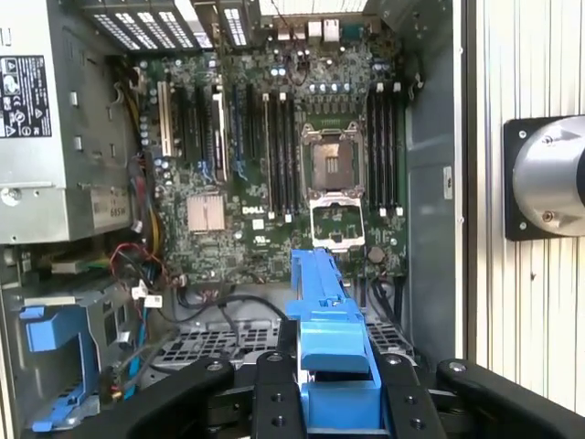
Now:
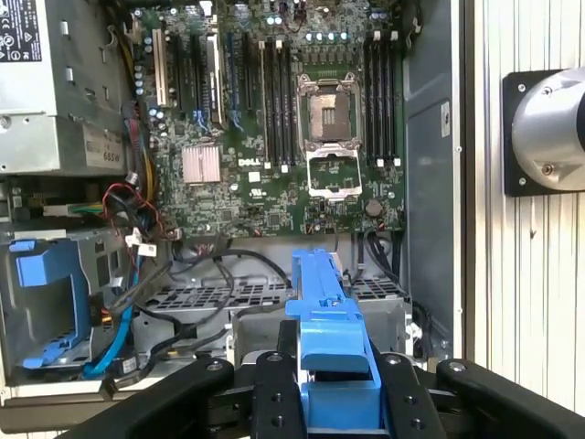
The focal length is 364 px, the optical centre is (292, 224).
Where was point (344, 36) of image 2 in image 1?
[347, 86]
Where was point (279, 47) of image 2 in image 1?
[282, 99]
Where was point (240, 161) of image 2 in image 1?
[244, 209]
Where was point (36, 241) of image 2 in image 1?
[45, 307]
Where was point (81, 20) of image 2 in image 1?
[88, 83]
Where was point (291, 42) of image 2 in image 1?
[294, 93]
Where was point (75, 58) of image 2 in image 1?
[83, 123]
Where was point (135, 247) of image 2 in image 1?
[142, 299]
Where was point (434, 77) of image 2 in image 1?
[437, 135]
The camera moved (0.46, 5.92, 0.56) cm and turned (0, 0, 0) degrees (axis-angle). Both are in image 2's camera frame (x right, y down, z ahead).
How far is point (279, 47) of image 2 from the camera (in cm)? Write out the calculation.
In image 1: (282, 99)
Lens distortion: small
Without the rotation = (282, 99) rotated by (0, 0, 0) degrees = (282, 99)
Disparity in y = 99 − 47 = 52 px
Pixels from centre = 99 − 224 = -125 px
Depth = (focal length × move down − pixels from centre × move ahead) / disparity = (364 × 5.92 − (-125) × 0.56) / 52 = (2154.88 − (-70)) / 52 = 2224.88 / 52 = 42.8 cm
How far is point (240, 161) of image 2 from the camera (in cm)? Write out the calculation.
In image 1: (244, 209)
Lens distortion: small
Without the rotation = (244, 209) rotated by (0, 0, 0) degrees = (244, 209)
Disparity in y = 209 − 161 = 48 px
Pixels from centre = 209 − 224 = -15 px
Depth = (focal length × move down − pixels from centre × move ahead) / disparity = (364 × 5.92 − (-15) × 0.56) / 48 = (2154.88 − (-8.4)) / 48 = 2163.28 / 48 = 45.1 cm
